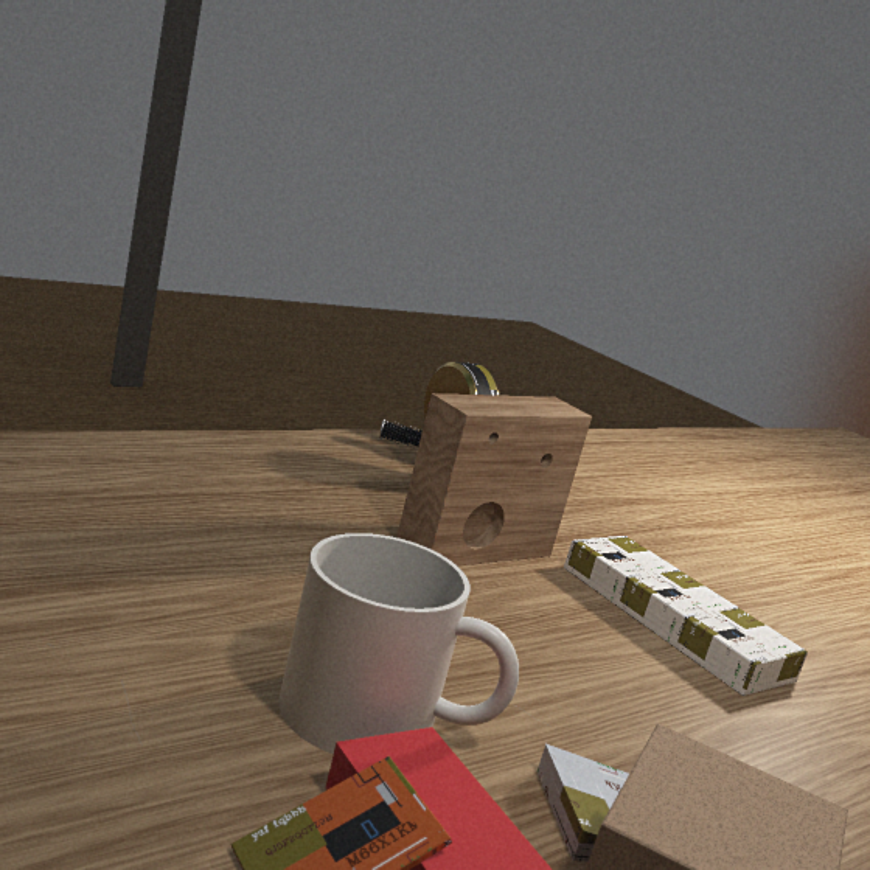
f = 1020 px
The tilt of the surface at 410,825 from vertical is 65 degrees.
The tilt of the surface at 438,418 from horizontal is 90 degrees.
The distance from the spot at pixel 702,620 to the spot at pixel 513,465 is 171 mm.
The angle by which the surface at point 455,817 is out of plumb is 90 degrees.
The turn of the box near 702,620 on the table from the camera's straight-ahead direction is 40 degrees.
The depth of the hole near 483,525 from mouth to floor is 13 mm.
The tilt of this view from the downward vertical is 73 degrees.
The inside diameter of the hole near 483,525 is 38 mm.
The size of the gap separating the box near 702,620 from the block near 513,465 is 19 mm.
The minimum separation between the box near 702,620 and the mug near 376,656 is 217 mm.
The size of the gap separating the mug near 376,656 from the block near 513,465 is 157 mm.
